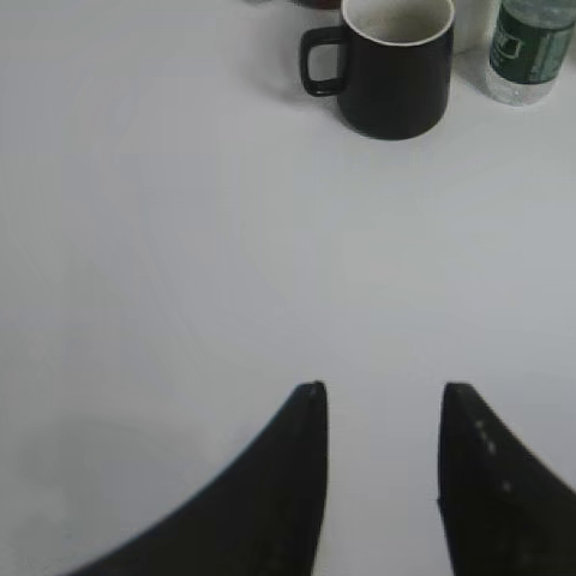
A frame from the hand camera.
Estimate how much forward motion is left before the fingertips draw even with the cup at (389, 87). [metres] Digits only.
0.335

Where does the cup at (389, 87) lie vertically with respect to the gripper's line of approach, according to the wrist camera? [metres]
up 0.045

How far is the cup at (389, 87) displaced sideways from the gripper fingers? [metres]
right 0.009

